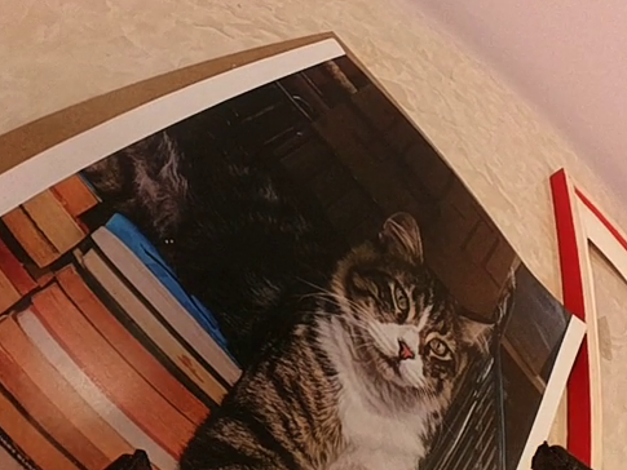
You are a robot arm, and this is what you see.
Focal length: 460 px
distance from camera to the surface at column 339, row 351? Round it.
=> The camera is 20 centimeters from the surface at column 339, row 351.
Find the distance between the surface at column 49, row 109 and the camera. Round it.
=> Estimated at 18 centimeters.
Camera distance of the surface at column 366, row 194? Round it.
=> The surface at column 366, row 194 sits about 26 centimeters away.
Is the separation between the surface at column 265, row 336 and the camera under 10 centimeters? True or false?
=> false
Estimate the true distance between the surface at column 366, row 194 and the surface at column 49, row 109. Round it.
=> It's about 18 centimeters.
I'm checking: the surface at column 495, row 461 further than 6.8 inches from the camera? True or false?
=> true
